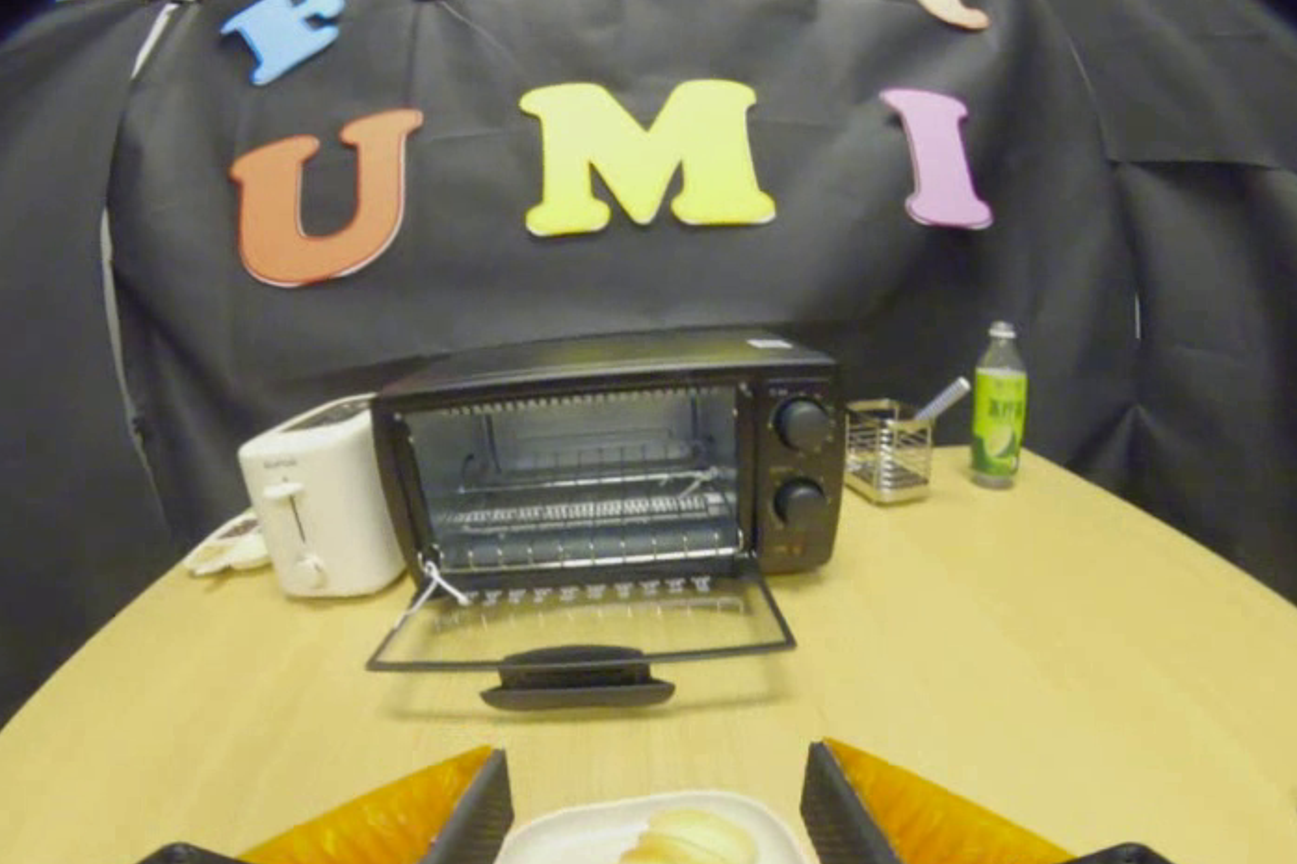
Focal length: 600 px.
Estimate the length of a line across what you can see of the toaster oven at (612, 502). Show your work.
Actual span ≈ 33.3 cm
Edge pixels: (394, 523), (842, 481)
Span in pixels = √((842 - 394)² + (523 - 481)²) = 450 px
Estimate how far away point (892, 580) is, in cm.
45.7
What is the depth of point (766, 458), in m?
0.415
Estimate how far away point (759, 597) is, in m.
0.448
